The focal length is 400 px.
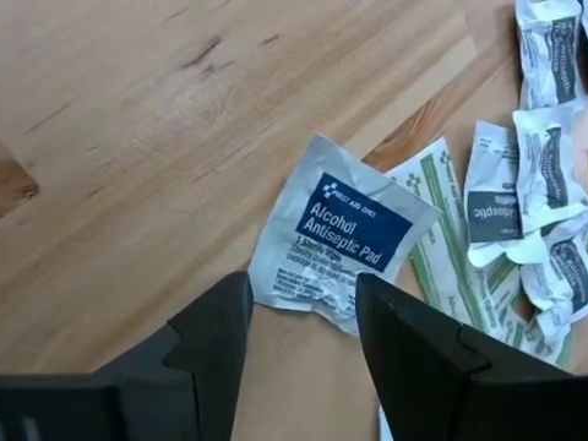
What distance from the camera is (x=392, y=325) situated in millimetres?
82

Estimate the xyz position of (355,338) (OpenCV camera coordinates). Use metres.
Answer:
(0.020, 0.039, 0.131)

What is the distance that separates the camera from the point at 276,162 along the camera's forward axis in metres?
0.109

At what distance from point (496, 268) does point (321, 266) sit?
8.9 centimetres

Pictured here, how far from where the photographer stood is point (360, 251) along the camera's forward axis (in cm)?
12.6

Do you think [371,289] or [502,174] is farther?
[502,174]

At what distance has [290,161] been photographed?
0.366 ft

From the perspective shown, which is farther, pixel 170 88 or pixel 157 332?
pixel 170 88

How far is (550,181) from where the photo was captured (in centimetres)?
18.2

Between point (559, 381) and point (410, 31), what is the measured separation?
0.119 meters

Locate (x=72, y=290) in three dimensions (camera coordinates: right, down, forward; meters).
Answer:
(-0.049, 0.016, 0.084)

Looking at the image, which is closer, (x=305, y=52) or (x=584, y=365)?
(x=305, y=52)

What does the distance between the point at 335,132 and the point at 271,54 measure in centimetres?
2.9

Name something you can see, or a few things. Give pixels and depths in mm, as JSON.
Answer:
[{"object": "blue-and-white alcohol pad packet", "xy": [335, 233], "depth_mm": 120}]

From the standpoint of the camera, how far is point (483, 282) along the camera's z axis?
16.2 cm

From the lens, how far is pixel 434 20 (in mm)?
138

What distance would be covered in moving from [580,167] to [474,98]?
0.090 meters

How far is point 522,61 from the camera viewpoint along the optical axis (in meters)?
0.166
